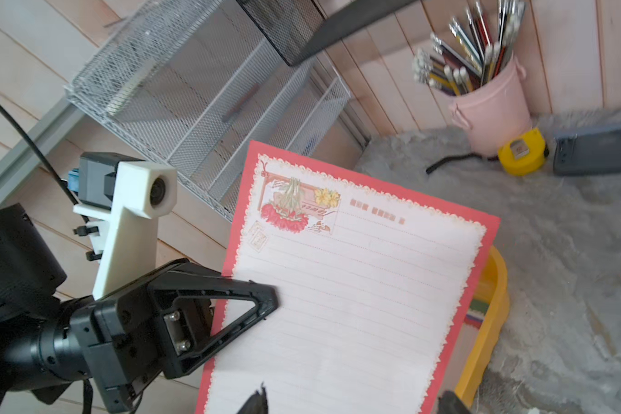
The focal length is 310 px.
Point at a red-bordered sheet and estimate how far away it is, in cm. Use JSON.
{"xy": [369, 254], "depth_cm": 19.3}
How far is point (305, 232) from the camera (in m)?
0.198
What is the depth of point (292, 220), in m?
0.198
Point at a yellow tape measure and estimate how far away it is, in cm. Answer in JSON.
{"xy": [522, 153], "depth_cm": 42.2}
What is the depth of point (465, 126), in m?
0.458
